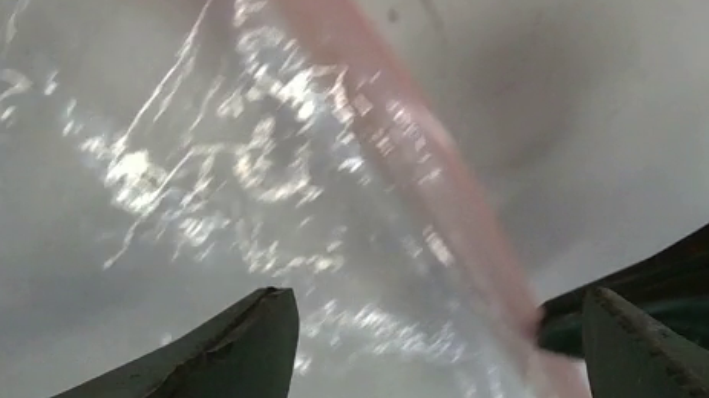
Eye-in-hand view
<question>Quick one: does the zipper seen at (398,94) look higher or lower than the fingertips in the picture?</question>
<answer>Higher.</answer>
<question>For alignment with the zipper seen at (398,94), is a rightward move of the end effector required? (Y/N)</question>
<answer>N.</answer>
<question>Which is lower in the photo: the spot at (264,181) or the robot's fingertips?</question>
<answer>The robot's fingertips.</answer>
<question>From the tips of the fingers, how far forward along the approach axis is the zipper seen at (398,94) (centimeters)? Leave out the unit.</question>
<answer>11.1</answer>
